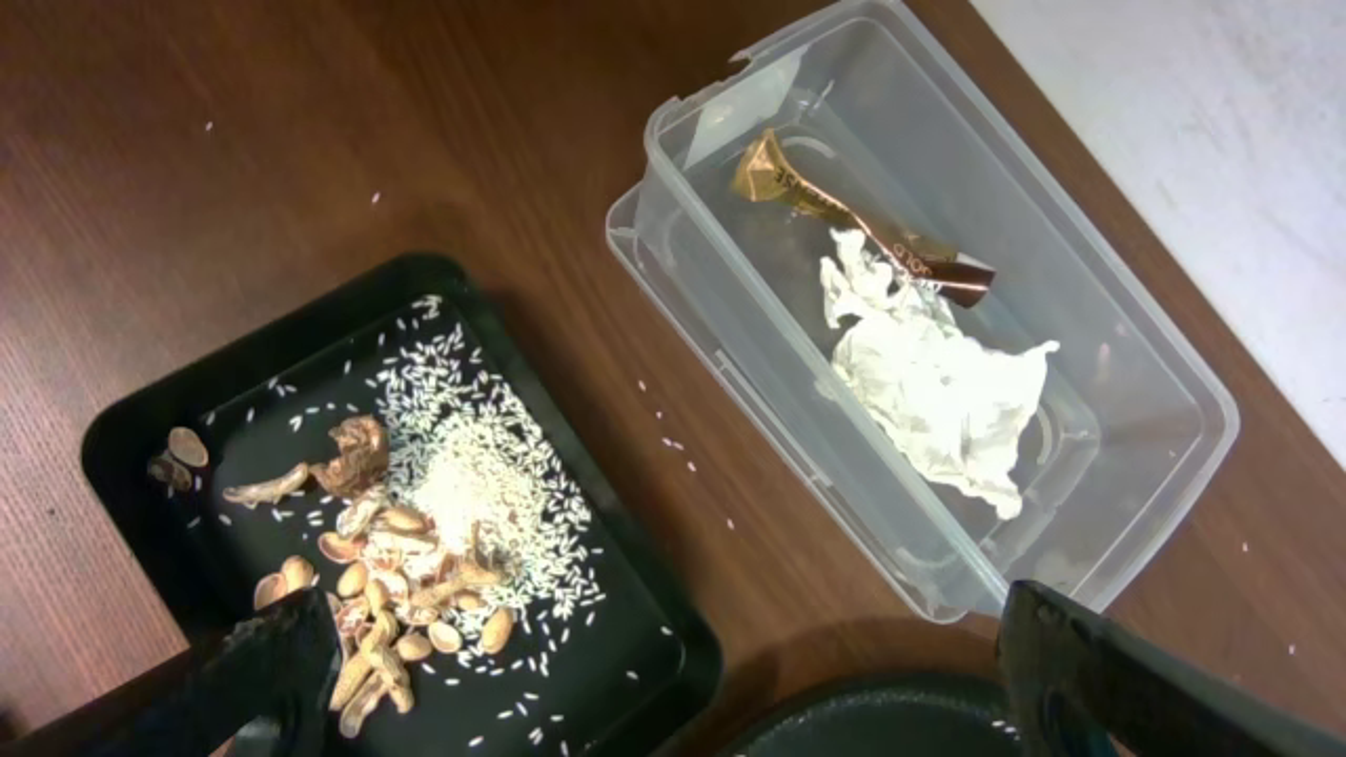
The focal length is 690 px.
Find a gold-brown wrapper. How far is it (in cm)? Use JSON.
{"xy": [768, 179], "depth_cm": 42.3}
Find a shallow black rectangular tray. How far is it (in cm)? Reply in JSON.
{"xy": [634, 680], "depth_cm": 35.7}
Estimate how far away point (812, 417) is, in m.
0.382
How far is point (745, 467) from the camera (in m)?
0.402
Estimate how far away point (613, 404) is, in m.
0.393
